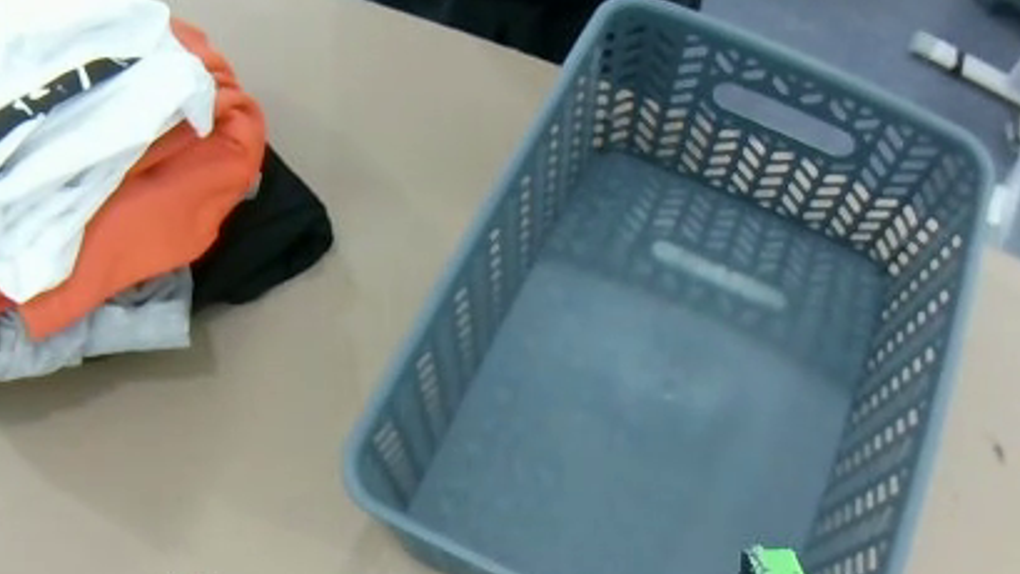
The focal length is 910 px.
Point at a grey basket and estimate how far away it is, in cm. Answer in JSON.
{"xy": [677, 358], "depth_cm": 50.3}
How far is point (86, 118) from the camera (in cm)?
36.7
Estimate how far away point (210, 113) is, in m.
0.42
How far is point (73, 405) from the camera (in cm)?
47.6
